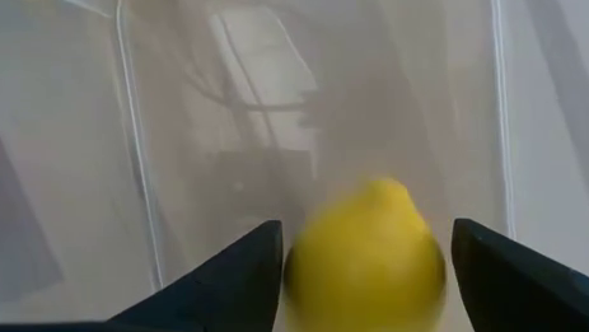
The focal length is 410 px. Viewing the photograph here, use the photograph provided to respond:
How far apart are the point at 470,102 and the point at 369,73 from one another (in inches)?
1.35

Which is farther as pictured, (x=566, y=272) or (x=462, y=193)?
(x=462, y=193)

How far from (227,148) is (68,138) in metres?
0.05

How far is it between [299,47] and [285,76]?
0.01 m

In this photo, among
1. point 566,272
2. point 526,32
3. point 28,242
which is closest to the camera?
point 566,272

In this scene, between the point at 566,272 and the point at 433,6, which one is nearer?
the point at 566,272

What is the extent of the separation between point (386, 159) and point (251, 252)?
6.7cm

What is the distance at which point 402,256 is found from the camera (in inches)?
3.93

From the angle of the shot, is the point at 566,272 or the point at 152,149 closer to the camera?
the point at 566,272

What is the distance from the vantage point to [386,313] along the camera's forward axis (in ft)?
0.32

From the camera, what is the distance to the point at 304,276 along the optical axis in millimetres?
104

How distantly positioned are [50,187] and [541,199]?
6.58 inches

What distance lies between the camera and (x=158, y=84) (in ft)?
0.46

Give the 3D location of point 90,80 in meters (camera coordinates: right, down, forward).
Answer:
(-0.066, -0.028, 0.142)

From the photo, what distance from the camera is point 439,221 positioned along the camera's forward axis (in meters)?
0.14

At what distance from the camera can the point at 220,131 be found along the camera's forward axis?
0.14 metres

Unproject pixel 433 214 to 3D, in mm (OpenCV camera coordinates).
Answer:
(47, 16, 137)

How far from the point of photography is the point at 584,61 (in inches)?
4.91

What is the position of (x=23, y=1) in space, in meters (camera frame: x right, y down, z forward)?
(-0.087, -0.053, 0.141)

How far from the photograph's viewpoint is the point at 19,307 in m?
0.16

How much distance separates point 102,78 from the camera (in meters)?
0.14

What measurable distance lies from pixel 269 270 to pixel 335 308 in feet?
0.07

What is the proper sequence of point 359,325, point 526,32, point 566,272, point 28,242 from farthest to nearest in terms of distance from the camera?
point 28,242
point 526,32
point 359,325
point 566,272
